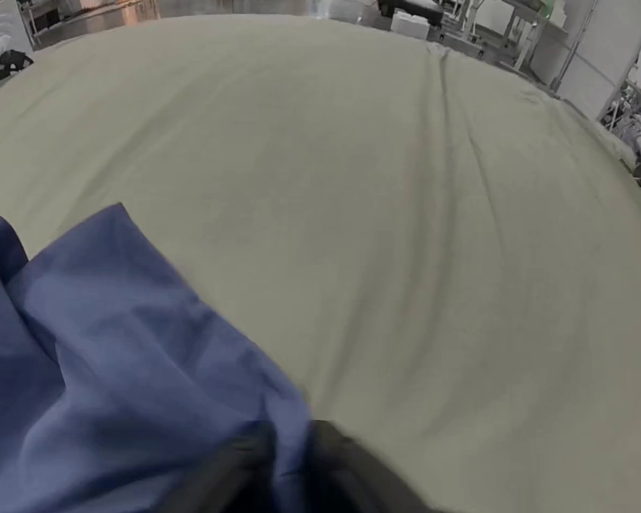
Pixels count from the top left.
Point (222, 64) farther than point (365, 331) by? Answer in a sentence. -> From the camera, point (222, 64) is more distant than point (365, 331) by 14.9 centimetres.
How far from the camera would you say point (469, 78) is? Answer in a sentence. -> The distance between the camera and point (469, 78) comes out to 34.4 centimetres.
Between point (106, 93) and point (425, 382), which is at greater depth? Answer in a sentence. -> Of the pair point (106, 93) and point (425, 382), the one farther out is point (106, 93).
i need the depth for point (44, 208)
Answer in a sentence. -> Point (44, 208) sits 14.1 centimetres from the camera.
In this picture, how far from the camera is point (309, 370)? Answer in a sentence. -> From the viewpoint of this photo, point (309, 370) is 11.1 centimetres away.
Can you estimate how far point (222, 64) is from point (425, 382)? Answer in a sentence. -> Point (425, 382) and point (222, 64) sit about 33.1 centimetres from each other.
